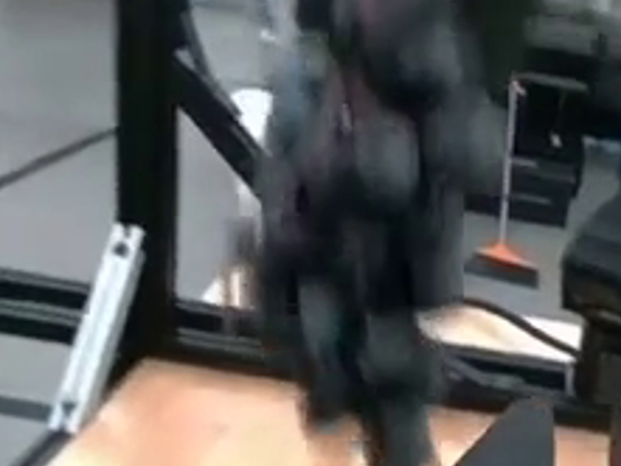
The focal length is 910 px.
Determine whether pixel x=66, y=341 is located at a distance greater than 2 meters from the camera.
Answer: no
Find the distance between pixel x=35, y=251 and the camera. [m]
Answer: approx. 2.694 meters
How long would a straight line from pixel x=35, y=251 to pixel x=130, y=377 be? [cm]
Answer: approx. 209.5 centimeters
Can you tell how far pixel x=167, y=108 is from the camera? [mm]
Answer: approx. 645 millimeters
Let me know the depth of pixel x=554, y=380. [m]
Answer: approx. 0.685 meters
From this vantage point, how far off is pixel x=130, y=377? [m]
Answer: approx. 0.691 meters
